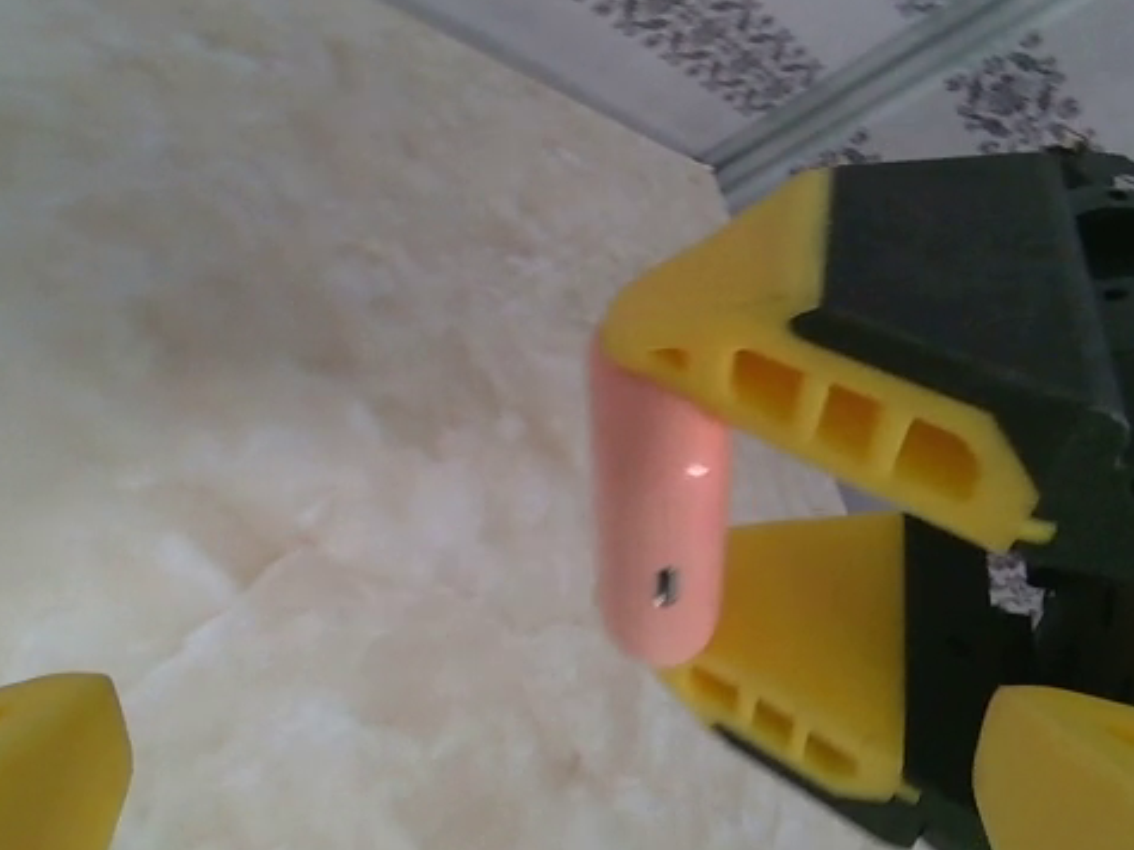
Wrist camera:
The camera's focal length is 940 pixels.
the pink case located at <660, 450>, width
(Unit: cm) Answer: approximately 2.1 centimetres
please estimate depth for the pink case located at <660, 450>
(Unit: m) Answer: approximately 0.137 metres
